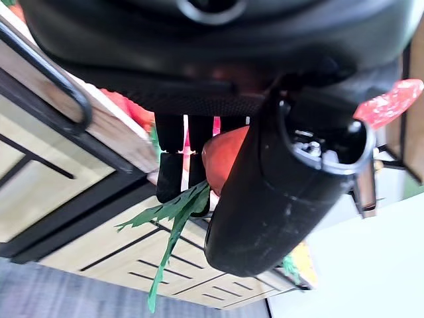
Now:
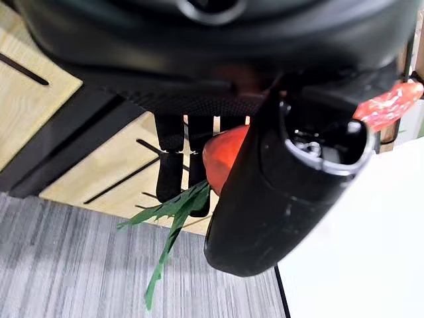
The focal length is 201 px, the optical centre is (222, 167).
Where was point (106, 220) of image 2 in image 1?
[97, 288]
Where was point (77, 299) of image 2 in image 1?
out of view
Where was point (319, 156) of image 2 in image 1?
on the gripper
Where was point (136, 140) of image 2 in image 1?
hidden
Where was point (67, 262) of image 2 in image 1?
out of view
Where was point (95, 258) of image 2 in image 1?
out of view
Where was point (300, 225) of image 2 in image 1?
on the gripper
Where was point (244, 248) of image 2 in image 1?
on the gripper
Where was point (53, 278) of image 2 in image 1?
out of view
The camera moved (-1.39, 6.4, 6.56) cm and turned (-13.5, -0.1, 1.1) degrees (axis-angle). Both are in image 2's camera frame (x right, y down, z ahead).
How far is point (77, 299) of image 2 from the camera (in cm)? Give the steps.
In image 1: out of view, so can't triangulate
Depth ≈ 60.0 cm
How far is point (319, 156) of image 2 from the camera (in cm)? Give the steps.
In image 1: it moves with the camera, so can't triangulate
Depth ≈ 5.6 cm
